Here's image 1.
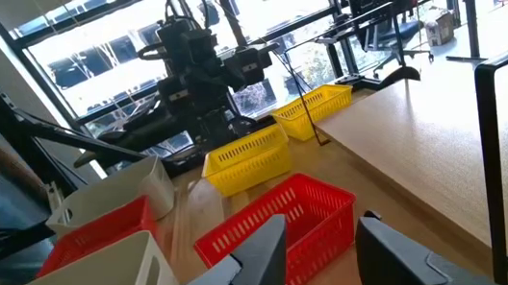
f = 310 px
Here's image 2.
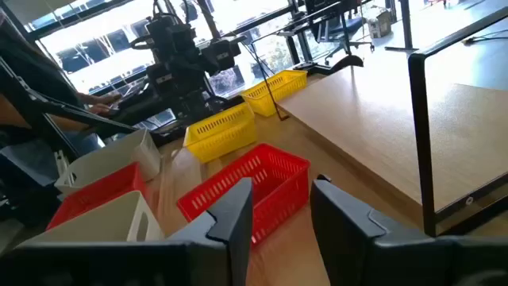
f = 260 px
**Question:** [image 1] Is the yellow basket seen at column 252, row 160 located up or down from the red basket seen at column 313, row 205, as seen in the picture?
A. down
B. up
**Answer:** B. up

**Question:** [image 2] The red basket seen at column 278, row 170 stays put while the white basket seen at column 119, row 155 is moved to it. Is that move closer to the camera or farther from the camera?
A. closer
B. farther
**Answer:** A. closer

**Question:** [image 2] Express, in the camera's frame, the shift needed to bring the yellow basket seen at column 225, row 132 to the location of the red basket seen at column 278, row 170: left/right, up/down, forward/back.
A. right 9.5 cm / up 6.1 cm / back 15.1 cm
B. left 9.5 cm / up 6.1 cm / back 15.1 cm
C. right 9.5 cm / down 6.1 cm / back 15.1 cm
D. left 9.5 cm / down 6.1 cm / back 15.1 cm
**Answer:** C. right 9.5 cm / down 6.1 cm / back 15.1 cm

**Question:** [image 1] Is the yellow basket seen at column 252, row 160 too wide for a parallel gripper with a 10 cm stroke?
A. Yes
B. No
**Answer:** A. Yes

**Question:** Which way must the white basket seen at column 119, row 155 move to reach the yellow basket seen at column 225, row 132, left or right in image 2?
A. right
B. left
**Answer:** A. right

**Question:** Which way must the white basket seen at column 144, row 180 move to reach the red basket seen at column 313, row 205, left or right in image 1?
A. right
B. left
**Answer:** A. right

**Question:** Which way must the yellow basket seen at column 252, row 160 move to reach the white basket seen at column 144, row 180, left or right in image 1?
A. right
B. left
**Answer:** B. left

